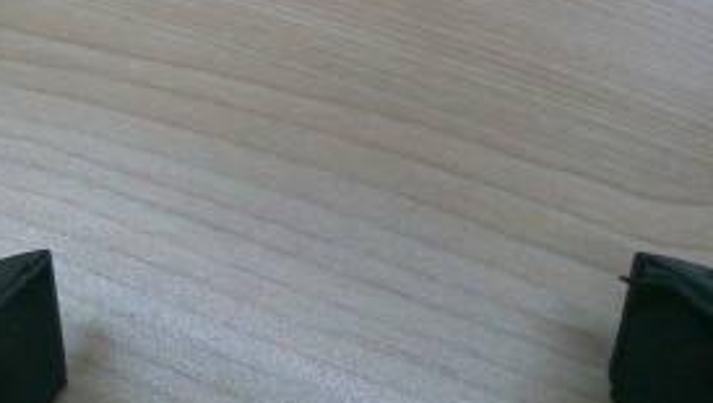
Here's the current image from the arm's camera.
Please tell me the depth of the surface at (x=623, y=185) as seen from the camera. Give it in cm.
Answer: 12.3 centimeters
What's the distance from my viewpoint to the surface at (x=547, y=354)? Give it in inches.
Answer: 4.1 inches
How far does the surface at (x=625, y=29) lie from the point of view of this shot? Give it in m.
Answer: 0.145 meters
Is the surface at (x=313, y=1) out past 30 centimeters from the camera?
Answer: no
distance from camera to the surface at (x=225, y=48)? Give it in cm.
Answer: 13.0 centimeters
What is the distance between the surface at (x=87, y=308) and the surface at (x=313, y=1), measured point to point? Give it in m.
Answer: 0.089 meters
